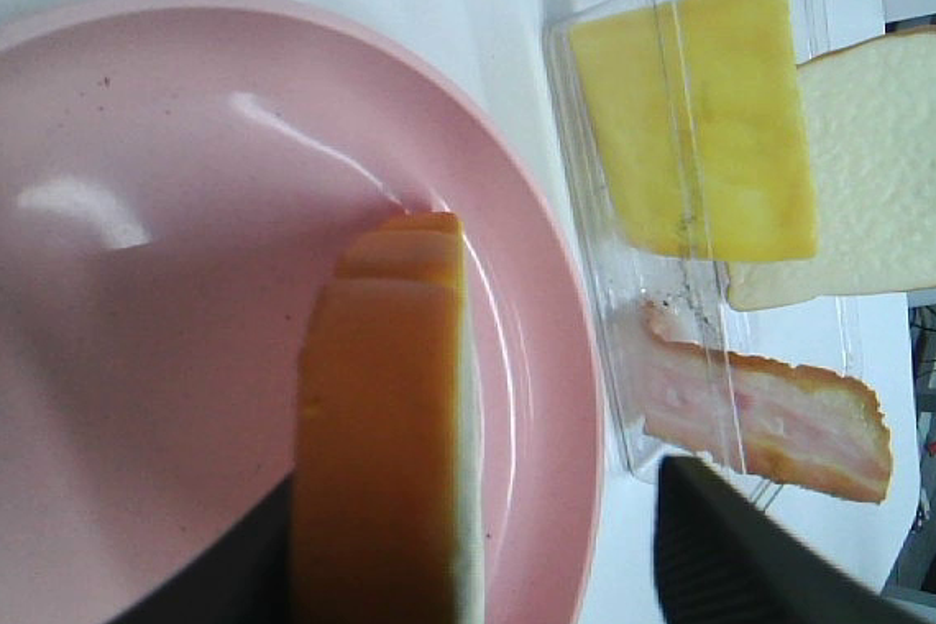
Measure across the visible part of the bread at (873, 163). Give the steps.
Actual size ≈ 10.0 cm
Edge pixels: (868, 42), (879, 291)
Apparent size = √((879 − 868)² + (291 − 42)²) = 249 px
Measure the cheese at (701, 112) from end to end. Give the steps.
Actual size ≈ 8.0 cm
Edge pixels: (674, 3), (738, 260)
Apparent size = √((738 − 674)² + (260 − 3)²) = 265 px
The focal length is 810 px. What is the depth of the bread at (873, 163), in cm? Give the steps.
Distance = focal length × actual size / apparent size = 810 × 10.0 / 249 = 32.5 cm
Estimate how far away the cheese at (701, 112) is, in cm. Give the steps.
Distance = focal length × actual size / apparent size = 810 × 8.0 / 265 = 24.5 cm
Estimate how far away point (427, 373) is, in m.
0.086
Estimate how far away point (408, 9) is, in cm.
22.9
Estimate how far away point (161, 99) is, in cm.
16.3
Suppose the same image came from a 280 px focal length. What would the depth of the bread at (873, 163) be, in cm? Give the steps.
Distance = focal length × actual size / apparent size = 280 × 10.0 / 249 = 11.2 cm
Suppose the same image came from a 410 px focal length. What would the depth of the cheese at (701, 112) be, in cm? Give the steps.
Distance = focal length × actual size / apparent size = 410 × 8.0 / 265 = 12.4 cm
